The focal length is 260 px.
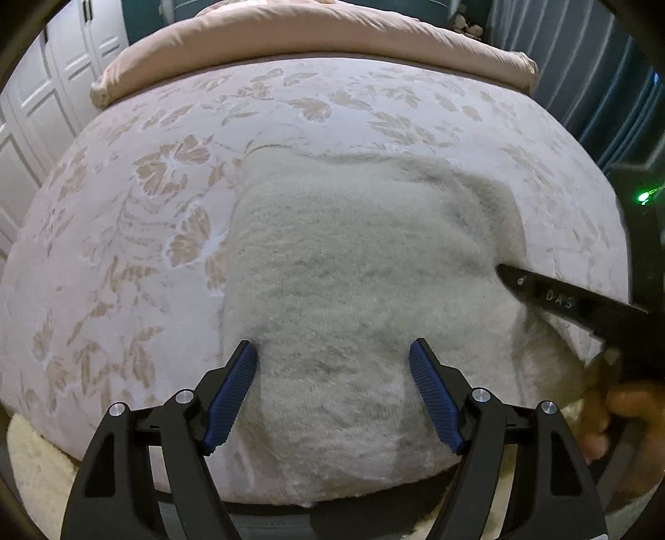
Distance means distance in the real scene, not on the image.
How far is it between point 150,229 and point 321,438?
0.255 m

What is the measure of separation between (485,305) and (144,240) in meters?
0.308

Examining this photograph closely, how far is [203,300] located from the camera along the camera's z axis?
0.610 feet

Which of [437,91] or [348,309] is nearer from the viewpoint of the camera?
[348,309]

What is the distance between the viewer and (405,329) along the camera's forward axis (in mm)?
128

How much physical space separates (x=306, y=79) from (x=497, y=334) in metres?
0.548

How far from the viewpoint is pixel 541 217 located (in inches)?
10.45

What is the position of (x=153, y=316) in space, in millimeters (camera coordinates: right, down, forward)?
(-153, 30, 177)

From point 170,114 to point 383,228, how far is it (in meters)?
0.498

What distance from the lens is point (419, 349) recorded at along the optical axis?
10.1 cm

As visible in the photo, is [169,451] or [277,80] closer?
[169,451]

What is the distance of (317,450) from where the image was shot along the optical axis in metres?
0.103

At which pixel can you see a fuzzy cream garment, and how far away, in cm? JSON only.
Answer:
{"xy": [353, 291], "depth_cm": 13.2}

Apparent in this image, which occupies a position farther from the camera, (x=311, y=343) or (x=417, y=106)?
(x=417, y=106)

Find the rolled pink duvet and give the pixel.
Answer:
[291,46]

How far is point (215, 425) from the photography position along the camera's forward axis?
0.203ft

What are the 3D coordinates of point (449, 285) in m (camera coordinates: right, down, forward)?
(0.070, 0.003, 0.147)

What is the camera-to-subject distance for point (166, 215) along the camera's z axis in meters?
0.226

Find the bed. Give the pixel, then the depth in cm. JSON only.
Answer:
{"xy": [125, 249], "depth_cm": 20.5}

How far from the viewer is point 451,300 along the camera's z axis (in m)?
0.143
